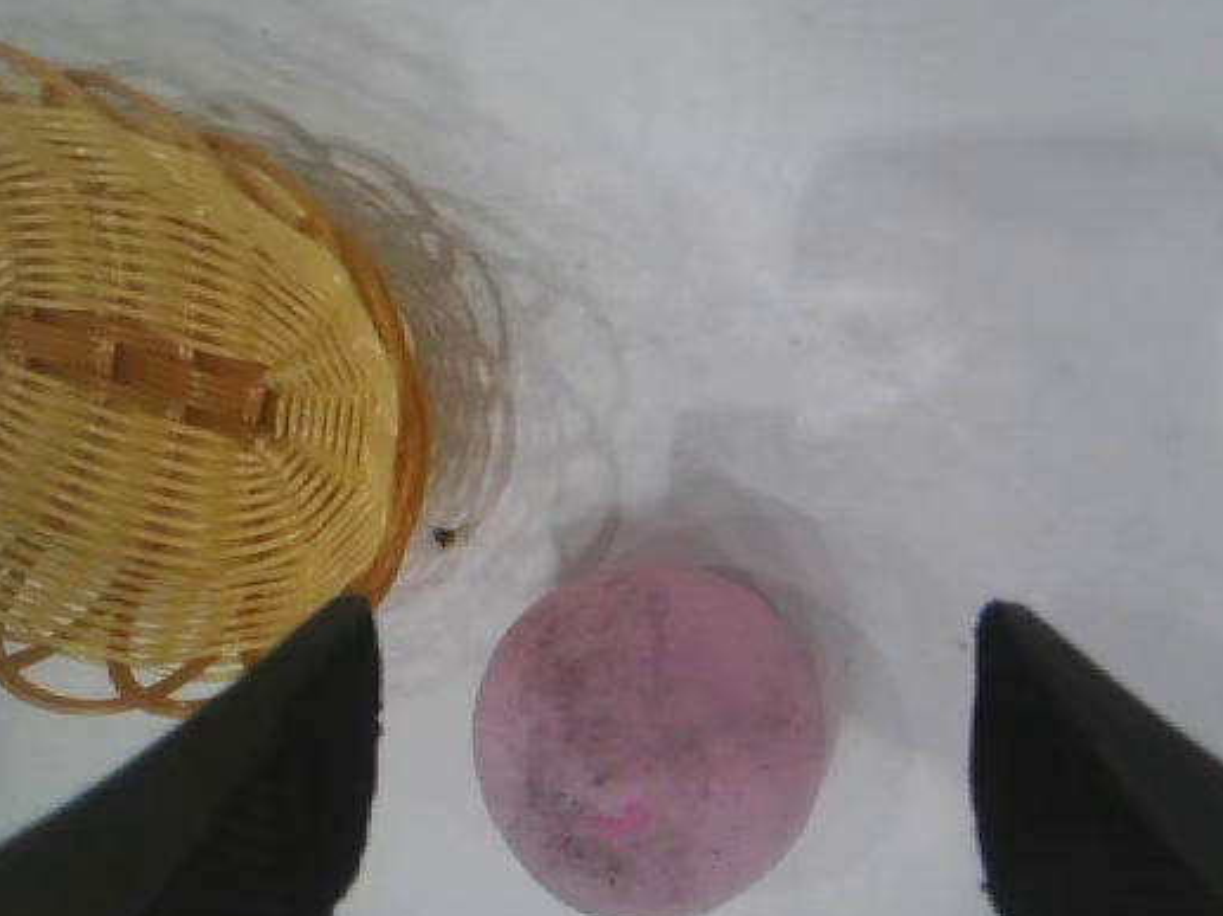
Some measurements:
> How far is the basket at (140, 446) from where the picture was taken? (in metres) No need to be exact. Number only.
0.26
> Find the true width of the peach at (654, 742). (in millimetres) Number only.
63
